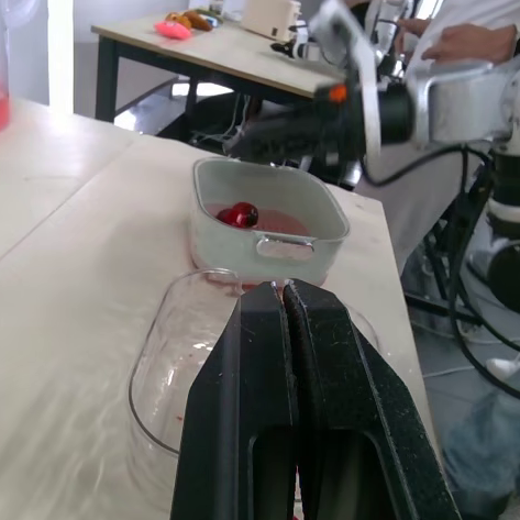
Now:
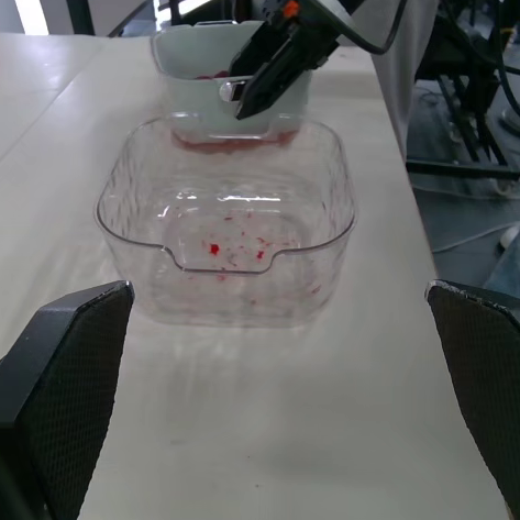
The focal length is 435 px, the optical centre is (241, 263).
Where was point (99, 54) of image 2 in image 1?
[127, 151]
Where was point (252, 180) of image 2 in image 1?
hidden
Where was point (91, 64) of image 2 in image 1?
[118, 159]
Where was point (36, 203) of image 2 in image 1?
[39, 319]
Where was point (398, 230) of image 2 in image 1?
hidden
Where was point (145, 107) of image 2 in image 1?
[166, 222]
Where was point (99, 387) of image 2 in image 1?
on the gripper
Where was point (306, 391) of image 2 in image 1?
out of view
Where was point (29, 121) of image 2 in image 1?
[45, 211]
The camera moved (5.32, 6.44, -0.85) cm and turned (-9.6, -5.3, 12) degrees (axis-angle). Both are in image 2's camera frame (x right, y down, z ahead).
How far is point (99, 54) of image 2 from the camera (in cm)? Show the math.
Match in image 1: (127, 151)
Lens distortion: small
Without the rotation = (127, 151) rotated by (9.6, 5.3, -12) degrees = (135, 97)
Disparity in y = 97 − 54 = 43 px
Pixels from centre = 97 − 263 = -166 px
Depth = (focal length × move down − pixels from centre × move ahead) / disparity = (435 × 6.44 − (-166) × (-0.85)) / 43 = (2801.4 − 141.1) / 43 = 2660.3 / 43 = 61.9 cm
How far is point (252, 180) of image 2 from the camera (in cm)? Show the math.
Match in image 1: hidden, so can't triangulate
Estimated depth ≈ 38.1 cm
